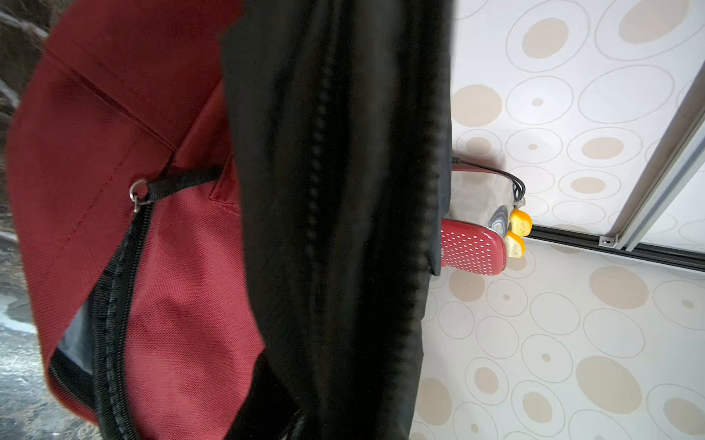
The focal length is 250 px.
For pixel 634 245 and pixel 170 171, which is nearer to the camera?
pixel 170 171

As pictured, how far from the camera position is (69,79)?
0.107 metres

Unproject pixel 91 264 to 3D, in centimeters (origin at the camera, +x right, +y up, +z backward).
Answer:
(-12.0, -2.0, -11.4)

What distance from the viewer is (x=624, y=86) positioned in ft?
1.284

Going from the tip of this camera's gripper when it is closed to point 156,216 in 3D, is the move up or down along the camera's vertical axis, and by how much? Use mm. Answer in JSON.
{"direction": "up", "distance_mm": 52}

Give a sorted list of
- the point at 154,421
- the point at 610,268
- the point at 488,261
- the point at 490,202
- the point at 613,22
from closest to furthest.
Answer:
the point at 154,421, the point at 613,22, the point at 490,202, the point at 488,261, the point at 610,268

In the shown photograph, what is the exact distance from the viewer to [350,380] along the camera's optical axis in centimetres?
6.2

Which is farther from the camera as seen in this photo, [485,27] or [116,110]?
[485,27]

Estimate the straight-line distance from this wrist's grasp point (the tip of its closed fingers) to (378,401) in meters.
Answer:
0.036

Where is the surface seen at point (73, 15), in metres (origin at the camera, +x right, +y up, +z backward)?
(-0.117, 0.081, -0.104)

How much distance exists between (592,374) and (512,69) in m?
0.682

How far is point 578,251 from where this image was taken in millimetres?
713

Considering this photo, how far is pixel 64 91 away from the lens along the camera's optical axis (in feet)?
0.351

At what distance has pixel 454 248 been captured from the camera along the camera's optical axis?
24.54 inches

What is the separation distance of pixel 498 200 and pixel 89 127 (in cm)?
63.2

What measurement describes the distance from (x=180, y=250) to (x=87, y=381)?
0.241 feet

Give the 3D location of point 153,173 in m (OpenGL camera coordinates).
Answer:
(-0.106, 0.023, -0.133)

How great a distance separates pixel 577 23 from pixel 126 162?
551 millimetres

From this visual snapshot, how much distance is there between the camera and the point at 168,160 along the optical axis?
142 mm

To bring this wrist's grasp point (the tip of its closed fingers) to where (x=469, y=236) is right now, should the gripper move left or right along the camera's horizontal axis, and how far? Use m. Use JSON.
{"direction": "right", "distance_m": 0.265}

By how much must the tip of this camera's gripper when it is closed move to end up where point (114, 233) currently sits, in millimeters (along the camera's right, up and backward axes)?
(-114, 44, -24)

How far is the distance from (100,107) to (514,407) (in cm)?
88.8

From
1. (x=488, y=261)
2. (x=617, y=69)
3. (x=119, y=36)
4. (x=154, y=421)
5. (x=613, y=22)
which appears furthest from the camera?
(x=488, y=261)

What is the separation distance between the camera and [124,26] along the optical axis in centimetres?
11.8

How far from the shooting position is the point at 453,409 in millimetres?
675

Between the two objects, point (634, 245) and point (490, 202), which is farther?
point (634, 245)

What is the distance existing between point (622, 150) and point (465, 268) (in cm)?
39.6
